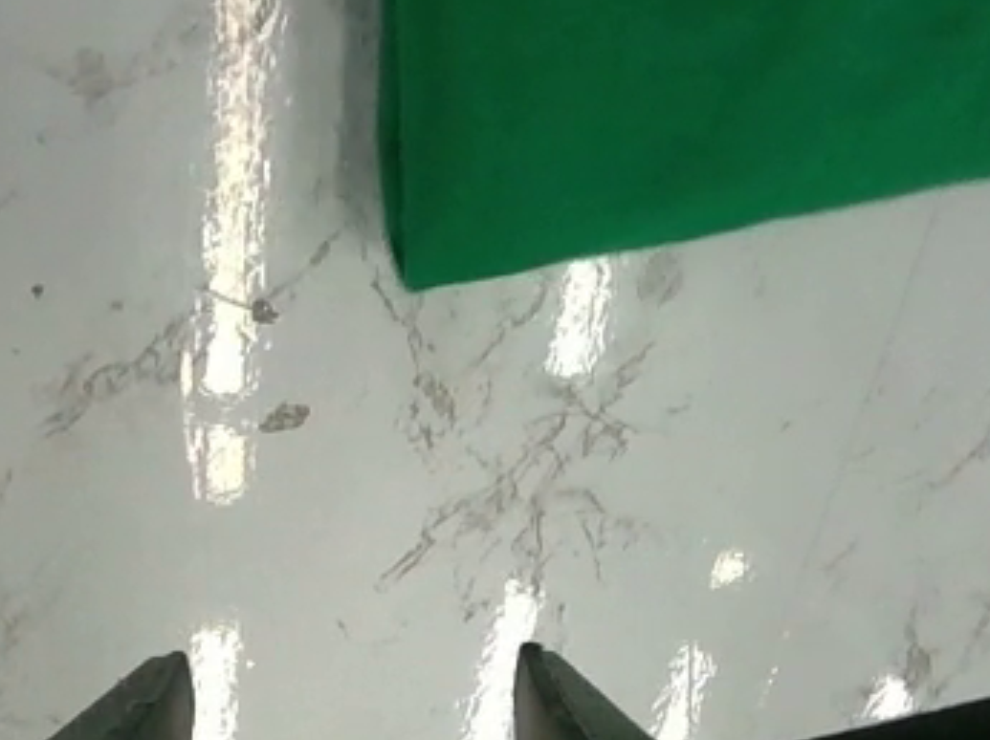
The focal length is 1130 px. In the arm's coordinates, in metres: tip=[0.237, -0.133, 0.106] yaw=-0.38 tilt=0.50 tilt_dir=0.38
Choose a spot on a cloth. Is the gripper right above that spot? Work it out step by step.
Cloth: at (652, 41)
Spot straight below the gripper: (174, 390)
Offset right in the image: about 0.097 m
Offset up in the image: about 0.062 m
Image right, in the arm's axes = (cos(yaw), sin(yaw)) = (cos(-0.38), sin(-0.38)) = (0.929, -0.371)
Image up, in the arm's axes = (-sin(yaw), cos(yaw)) = (0.371, 0.929)
Move = offset right * image right + offset up * image up = 0.097 * (0.929, -0.371) + 0.062 * (0.371, 0.929) = (0.113, 0.022) m
New position = tip + move = (0.237, -0.133) + (0.113, 0.022) = (0.350, -0.111) m
Distance to move = sqrt(0.113^2 + 0.022^2) = 0.115 m
Lined up (within 0.02 m)? 0.115 >= 0.02, so no
